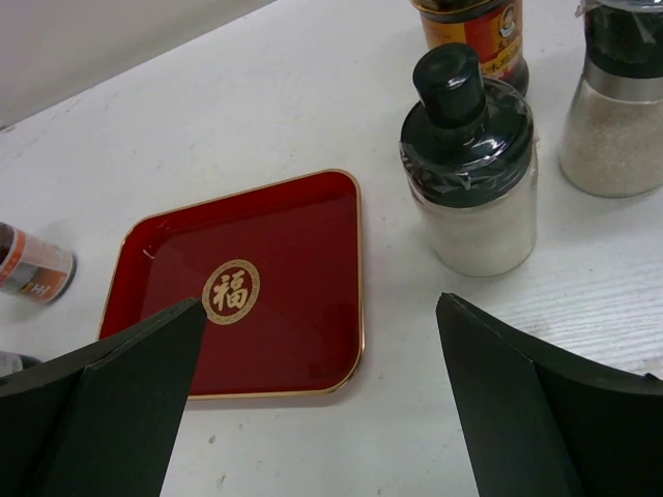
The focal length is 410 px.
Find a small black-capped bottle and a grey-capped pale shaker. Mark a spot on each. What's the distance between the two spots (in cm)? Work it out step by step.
Small black-capped bottle: pixel (471, 176), depth: about 17.0 cm
Grey-capped pale shaker: pixel (616, 114), depth: about 19.5 cm
Offset in the image plane: about 8.7 cm
Depth offset = 19.5 - 17.0 = 2.5 cm
Straight-line distance = sqrt(offset in the image plane^2 + depth offset^2) = sqrt(8.7^2 + 2.5^2) = 9.1 cm
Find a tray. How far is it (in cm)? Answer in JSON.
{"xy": [249, 290], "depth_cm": 32.2}
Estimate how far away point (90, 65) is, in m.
0.619
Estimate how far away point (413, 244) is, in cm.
28.6
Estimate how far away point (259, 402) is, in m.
0.282
